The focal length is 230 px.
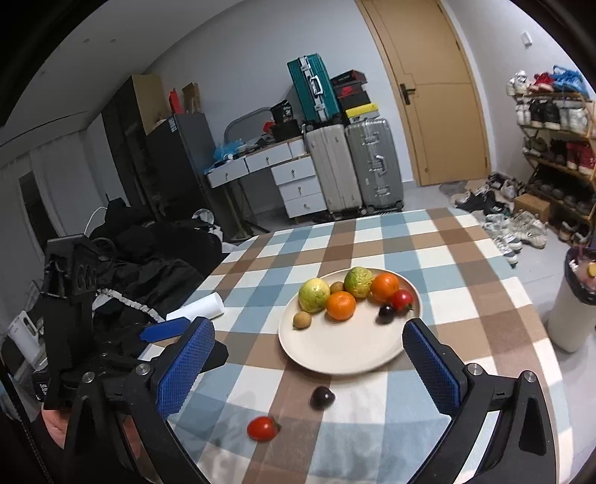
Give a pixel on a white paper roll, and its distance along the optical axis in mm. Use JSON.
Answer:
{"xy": [197, 307], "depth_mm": 402}

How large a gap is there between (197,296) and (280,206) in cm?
199.5

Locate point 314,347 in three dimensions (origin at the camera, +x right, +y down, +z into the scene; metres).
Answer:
(0.007, 0.122, 0.295)

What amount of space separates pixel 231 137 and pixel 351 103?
1310mm

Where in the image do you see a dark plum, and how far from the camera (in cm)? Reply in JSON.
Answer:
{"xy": [322, 398], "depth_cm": 20.8}

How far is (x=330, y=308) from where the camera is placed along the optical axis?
315 mm

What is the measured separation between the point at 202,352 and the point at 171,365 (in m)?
0.026

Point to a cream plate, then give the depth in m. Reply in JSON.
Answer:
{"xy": [335, 350], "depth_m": 0.279}

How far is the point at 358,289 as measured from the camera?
0.323 meters

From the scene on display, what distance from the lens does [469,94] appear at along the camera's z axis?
4.583 feet

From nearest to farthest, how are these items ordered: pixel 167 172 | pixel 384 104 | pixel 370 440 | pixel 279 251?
pixel 370 440
pixel 279 251
pixel 384 104
pixel 167 172

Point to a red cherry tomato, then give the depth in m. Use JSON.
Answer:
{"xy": [262, 428], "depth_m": 0.184}

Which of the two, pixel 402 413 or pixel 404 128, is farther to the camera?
pixel 404 128

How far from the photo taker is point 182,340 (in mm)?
85

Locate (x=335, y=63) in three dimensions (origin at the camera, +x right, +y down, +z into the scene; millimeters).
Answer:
(246, -1845, 1575)

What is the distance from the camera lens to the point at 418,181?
2.063 m

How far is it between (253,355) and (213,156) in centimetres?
226.6

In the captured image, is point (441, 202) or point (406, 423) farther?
point (441, 202)

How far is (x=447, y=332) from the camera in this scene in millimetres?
242

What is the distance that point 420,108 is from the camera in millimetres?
1655

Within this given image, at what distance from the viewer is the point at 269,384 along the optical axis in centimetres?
25.9
